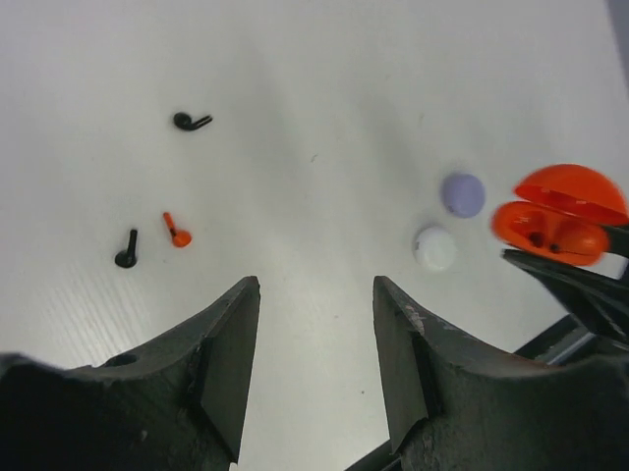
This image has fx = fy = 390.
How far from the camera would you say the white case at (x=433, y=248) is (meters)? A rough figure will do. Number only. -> 0.41
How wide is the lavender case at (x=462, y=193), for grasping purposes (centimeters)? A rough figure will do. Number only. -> 5
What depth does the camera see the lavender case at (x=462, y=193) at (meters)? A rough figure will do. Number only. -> 0.42
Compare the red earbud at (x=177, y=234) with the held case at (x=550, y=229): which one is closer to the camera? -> held case
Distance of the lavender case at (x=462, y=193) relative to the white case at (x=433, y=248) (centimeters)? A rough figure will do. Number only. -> 7
